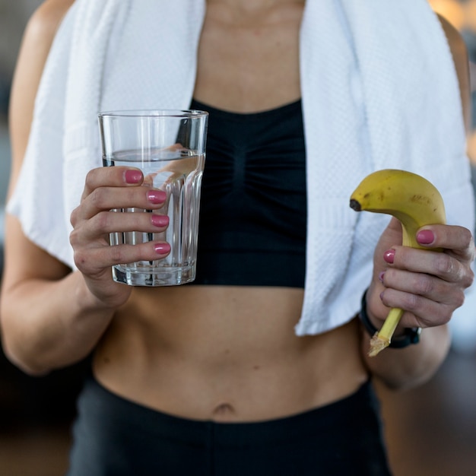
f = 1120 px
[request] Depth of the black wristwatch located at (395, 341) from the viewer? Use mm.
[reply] 1057 mm
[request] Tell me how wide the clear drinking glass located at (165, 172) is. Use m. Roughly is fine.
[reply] 0.08 m
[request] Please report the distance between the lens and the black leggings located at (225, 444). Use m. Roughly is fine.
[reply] 1.10 m
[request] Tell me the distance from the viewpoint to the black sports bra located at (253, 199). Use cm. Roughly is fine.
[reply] 110 cm
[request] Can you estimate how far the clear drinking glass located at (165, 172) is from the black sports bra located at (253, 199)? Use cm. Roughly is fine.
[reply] 20 cm
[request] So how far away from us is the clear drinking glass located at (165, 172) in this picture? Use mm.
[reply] 915 mm
